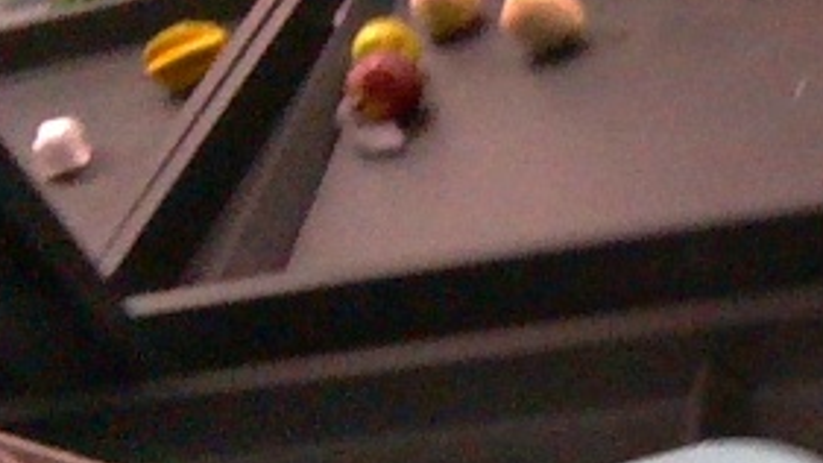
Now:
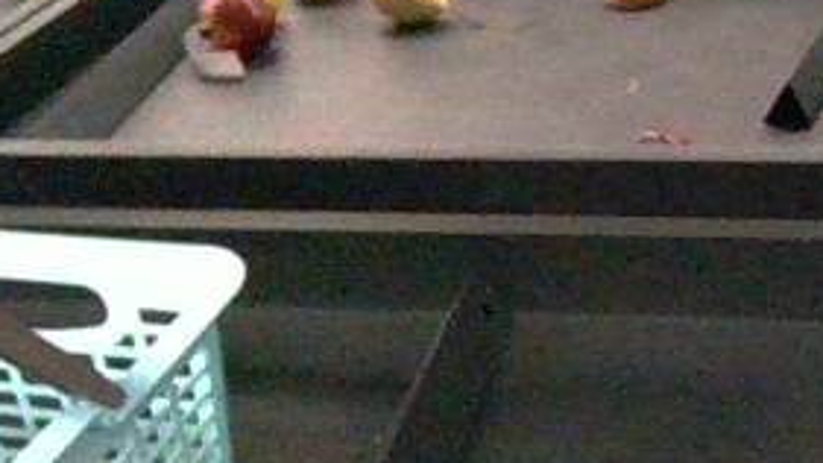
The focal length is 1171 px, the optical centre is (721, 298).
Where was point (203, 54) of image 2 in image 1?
[360, 130]
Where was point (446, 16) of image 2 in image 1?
[586, 34]
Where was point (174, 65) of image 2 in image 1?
[333, 146]
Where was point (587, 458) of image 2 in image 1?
out of view
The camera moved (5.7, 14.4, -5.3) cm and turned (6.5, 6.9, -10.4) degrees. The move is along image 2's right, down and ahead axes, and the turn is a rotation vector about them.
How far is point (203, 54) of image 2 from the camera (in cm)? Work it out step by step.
Match in image 1: (360, 130)
Lens distortion: small
With the camera's turn undone = (360, 130) rotated by (-6.5, -6.9, 10.4) degrees = (232, 182)
Parallax in y = 182 - 54 = 128 px
Pixels from centre = 182 - 298 = -116 px
Depth = (focal length * move down - pixels from centre * move ahead) / parallax = (1171 * 14.4 - (-116) * (-5.3)) / 128 = (16862.4 - 614.8) / 128 = 16247.6 / 128 = 126.9 cm
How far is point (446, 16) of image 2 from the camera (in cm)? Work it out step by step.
Match in image 1: (586, 34)
Lens distortion: small
With the camera's turn undone = (586, 34) rotated by (-6.5, -6.9, 10.4) degrees = (484, 134)
Parallax in y = 134 - 16 = 118 px
Pixels from centre = 134 - 298 = -164 px
Depth = (focal length * move down - pixels from centre * move ahead) / parallax = (1171 * 14.4 - (-164) * (-5.3)) / 118 = (16862.4 - 869.2) / 118 = 15993.2 / 118 = 135.5 cm
